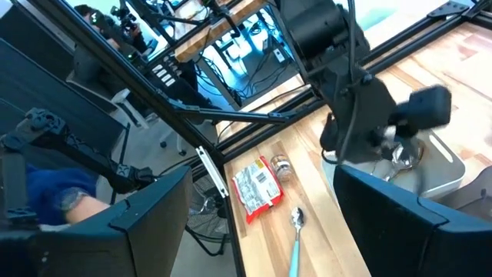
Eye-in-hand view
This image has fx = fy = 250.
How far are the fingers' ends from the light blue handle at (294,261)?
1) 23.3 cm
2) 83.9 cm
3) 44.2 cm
3
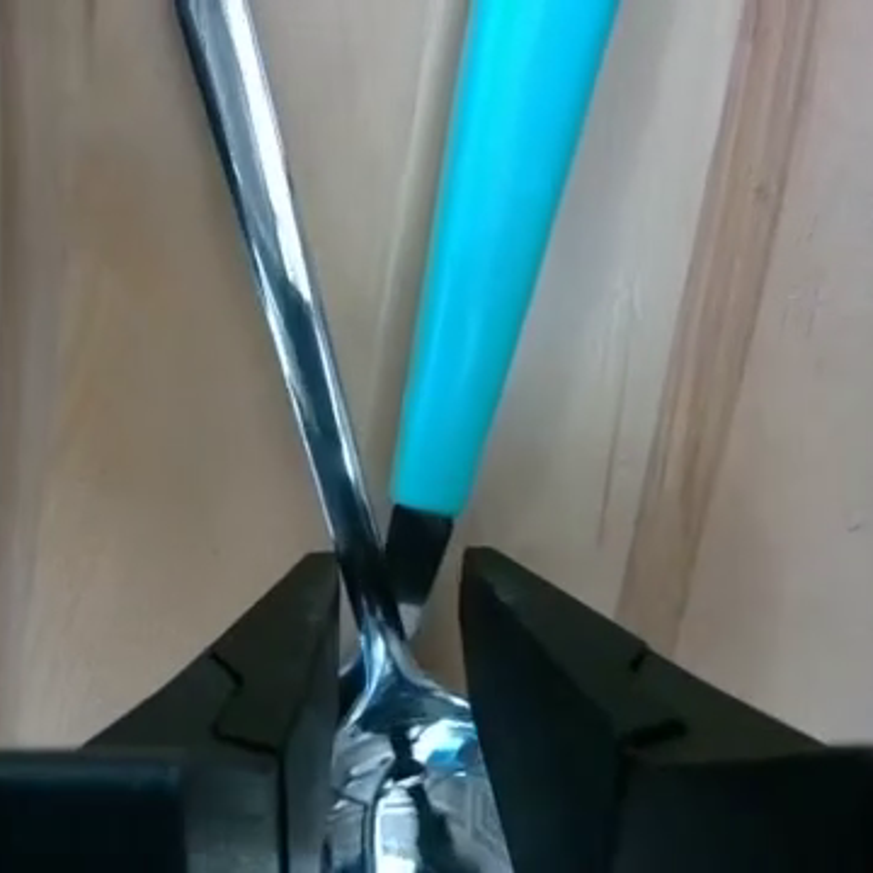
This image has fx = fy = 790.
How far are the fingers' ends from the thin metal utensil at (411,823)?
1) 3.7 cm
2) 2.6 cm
1
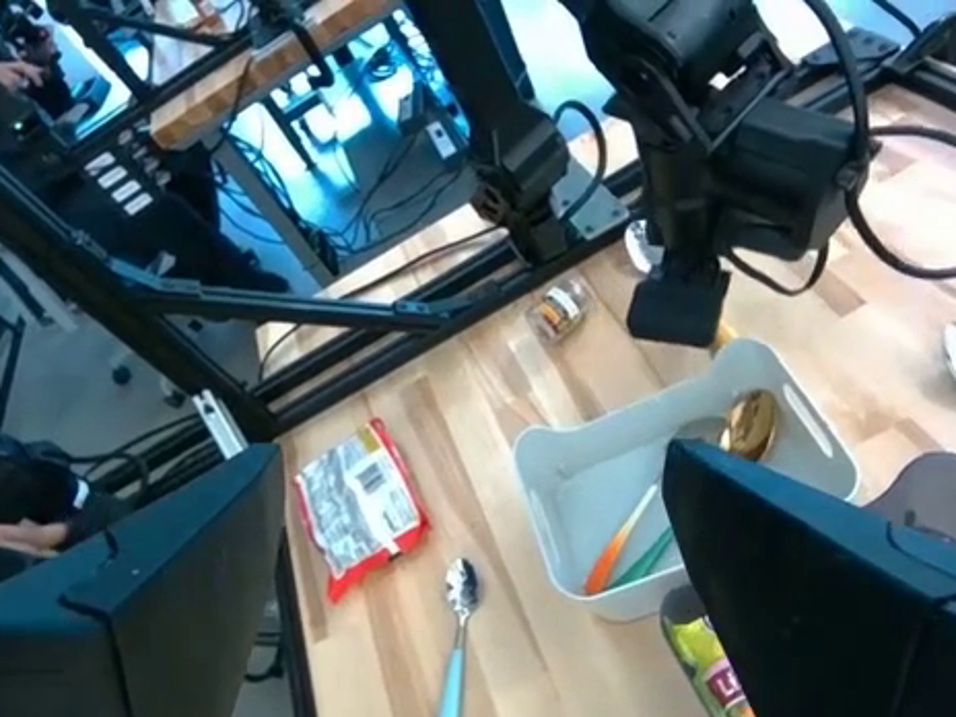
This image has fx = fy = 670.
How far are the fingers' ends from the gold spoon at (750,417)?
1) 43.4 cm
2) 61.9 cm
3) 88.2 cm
1
